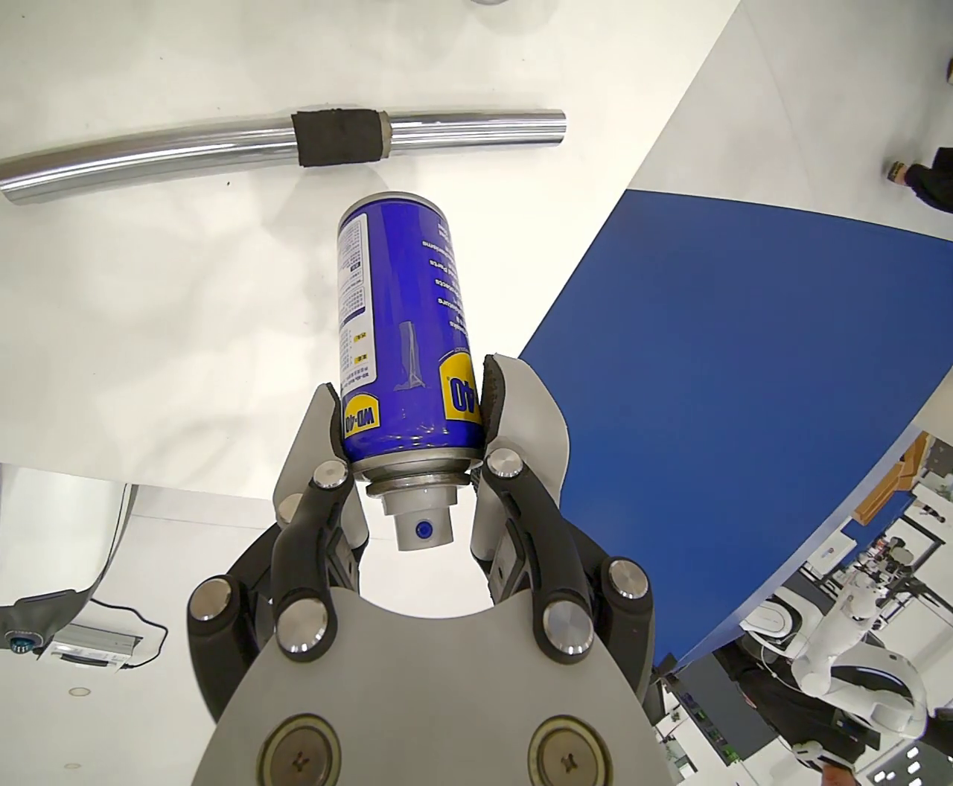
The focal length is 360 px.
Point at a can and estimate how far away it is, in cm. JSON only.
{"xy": [397, 298], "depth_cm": 11.1}
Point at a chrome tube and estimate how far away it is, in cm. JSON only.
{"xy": [187, 147], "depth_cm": 12.5}
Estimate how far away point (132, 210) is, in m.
0.133
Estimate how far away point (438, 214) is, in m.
0.136
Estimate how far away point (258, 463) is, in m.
0.213
